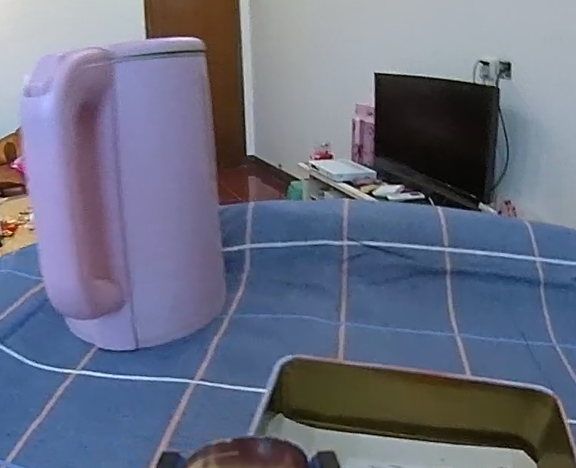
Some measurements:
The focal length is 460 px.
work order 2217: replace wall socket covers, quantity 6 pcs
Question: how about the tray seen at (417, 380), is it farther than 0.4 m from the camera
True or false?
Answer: false

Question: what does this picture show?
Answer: it shows a pastel jug and a rectangular container on a checked cloth, in a room with a screen and a door in the background.

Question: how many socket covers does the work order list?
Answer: it lists 6 pcs.

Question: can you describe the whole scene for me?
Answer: a tall pinkish-purple jug with a big handle stands on a blue checked cloth, with part of an open rectangular container at the bottom edge. behind it there's a black flat screen on a low stand with some clutter on it, against a pale wall. a brown door and a bit of reddish floor show further back.

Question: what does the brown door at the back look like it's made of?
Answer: wood, by the look of it

